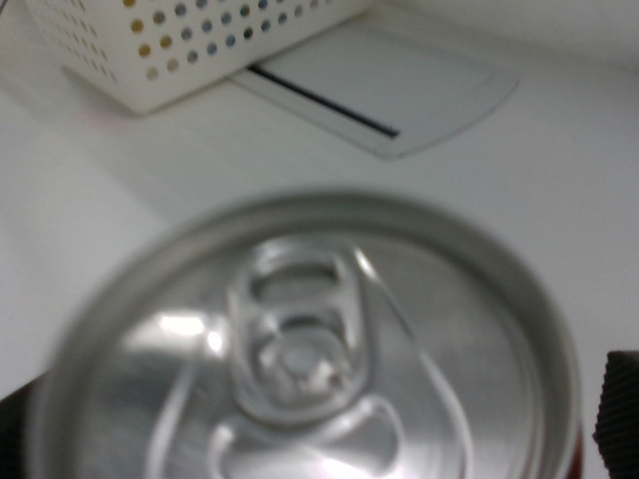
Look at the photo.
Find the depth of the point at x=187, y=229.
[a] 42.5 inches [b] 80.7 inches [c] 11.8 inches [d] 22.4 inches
[c] 11.8 inches
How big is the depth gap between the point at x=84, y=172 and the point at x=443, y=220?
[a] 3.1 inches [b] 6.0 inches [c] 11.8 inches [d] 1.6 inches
[a] 3.1 inches
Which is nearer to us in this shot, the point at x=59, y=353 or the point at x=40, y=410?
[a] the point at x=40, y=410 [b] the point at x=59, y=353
[a] the point at x=40, y=410
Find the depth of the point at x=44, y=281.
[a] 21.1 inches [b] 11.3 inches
[b] 11.3 inches
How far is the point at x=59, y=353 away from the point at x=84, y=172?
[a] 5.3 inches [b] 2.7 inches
[a] 5.3 inches
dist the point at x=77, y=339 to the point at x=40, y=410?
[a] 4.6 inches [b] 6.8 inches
[b] 6.8 inches
